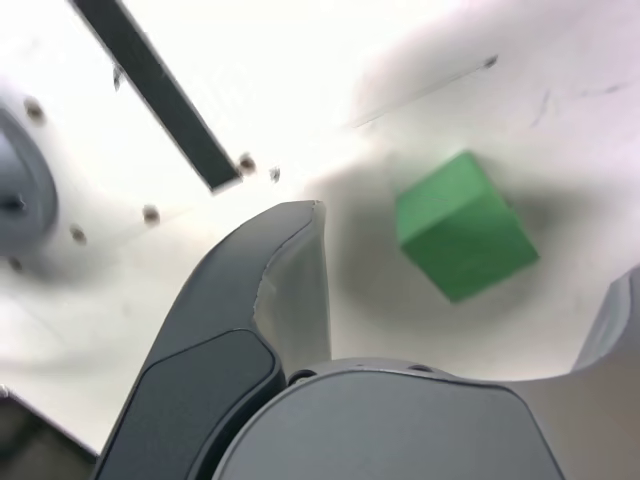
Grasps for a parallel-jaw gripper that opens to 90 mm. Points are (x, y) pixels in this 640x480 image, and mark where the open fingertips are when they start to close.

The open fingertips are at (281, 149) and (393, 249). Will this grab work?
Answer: No

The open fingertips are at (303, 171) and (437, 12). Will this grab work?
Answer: No

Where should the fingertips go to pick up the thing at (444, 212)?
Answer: [[374, 254], [550, 163]]

